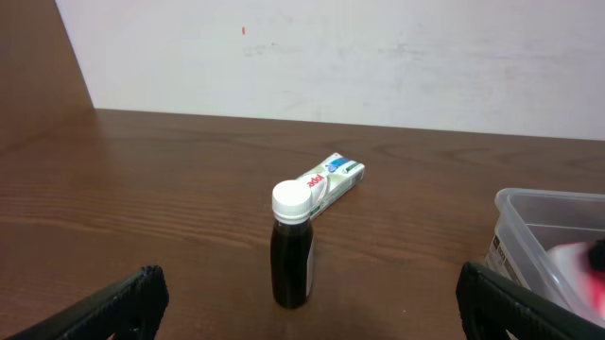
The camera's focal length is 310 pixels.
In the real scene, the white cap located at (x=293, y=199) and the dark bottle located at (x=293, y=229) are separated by 2.4 centimeters, point to point.
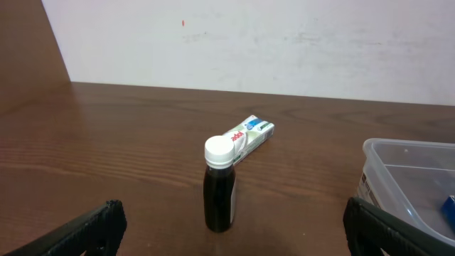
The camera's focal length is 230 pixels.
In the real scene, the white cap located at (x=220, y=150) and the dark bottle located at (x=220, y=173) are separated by 2.5 centimeters, point to point.
